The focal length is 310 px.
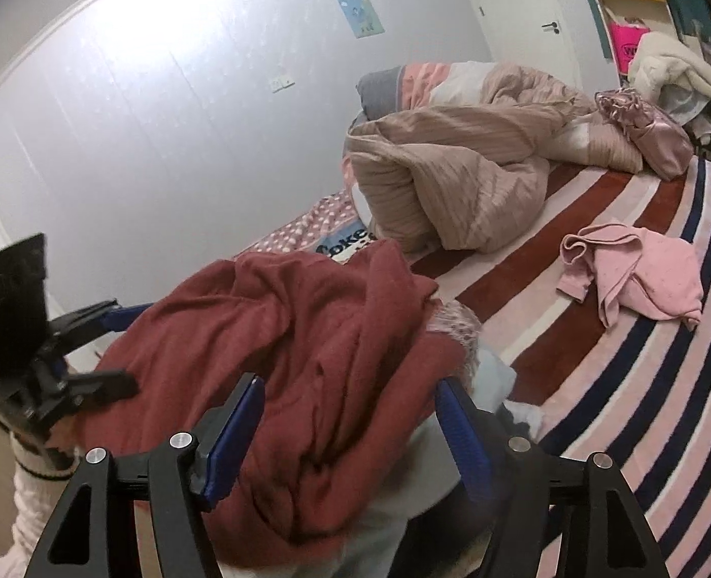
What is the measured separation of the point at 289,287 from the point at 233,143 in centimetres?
185.0

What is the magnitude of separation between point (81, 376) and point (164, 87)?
1971 mm

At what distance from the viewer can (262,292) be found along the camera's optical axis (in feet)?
0.619

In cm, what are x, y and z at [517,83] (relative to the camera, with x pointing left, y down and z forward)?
(-47.1, -59.8, 67.2)

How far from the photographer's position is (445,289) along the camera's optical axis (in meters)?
0.513

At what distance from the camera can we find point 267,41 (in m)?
1.482

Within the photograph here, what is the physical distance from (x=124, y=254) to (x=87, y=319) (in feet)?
6.001

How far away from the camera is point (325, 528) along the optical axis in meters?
0.102

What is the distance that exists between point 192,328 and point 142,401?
0.052 metres

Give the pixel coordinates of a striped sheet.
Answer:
(658, 413)

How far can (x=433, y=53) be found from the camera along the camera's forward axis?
1.990m

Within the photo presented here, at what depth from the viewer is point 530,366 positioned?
1.165 feet

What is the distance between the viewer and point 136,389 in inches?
5.27

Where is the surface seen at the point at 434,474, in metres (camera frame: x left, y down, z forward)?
(-0.046, 0.104, 0.152)

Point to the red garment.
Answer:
(293, 362)

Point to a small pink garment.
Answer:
[648,276]

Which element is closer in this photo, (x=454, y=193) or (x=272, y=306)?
(x=272, y=306)

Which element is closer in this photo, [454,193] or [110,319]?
[110,319]

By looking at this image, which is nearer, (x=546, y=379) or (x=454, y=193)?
(x=546, y=379)

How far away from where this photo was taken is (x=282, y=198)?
1.926m
